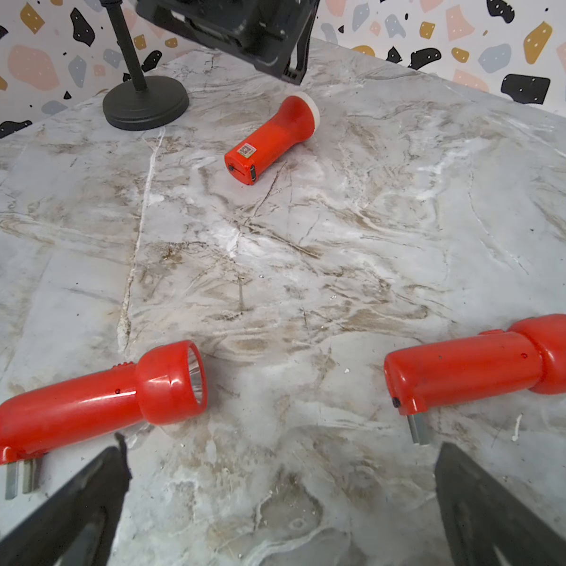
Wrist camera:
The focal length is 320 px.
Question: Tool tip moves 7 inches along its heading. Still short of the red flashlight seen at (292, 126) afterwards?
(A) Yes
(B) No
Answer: A

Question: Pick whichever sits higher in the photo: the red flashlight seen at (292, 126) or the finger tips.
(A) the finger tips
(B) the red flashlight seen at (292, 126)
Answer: B

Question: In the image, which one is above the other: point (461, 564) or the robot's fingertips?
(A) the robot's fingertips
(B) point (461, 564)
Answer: A

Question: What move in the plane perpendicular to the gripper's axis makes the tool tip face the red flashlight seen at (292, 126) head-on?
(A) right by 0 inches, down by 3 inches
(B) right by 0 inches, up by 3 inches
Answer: B

